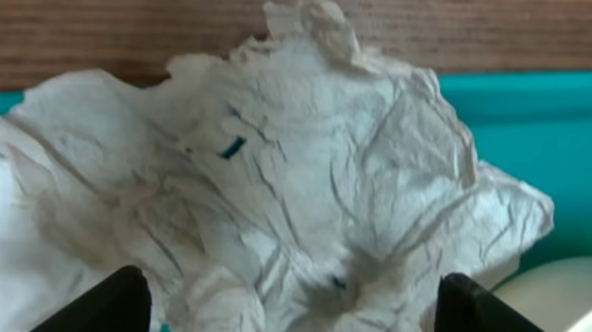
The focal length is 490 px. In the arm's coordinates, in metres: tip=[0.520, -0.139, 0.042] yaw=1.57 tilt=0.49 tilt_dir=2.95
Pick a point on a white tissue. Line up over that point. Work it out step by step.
White tissue: at (275, 179)
Going straight down, the gripper lands at: (279, 255)
Offset right in the image ≈ -0.001 m
Offset up in the image ≈ 0.020 m
Image right, in the arm's axes = (cos(yaw), sin(yaw)) = (cos(1.57), sin(1.57)) = (0.001, 1.000)
Image up, in the arm's axes = (-sin(yaw), cos(yaw)) = (-1.000, 0.001)
Move = offset right × image right + offset up × image up = -0.001 × (0.001, 1.000) + 0.020 × (-1.000, 0.001) = (-0.020, -0.001) m
New position = tip + move = (0.520, -0.139) + (-0.020, -0.001) = (0.500, -0.140) m
Distance to move = √((-0.020)² + (-0.001)²) = 0.02002 m
Already lined up (within 0.02 m)? 0.02002 ≥ 0.02, so no
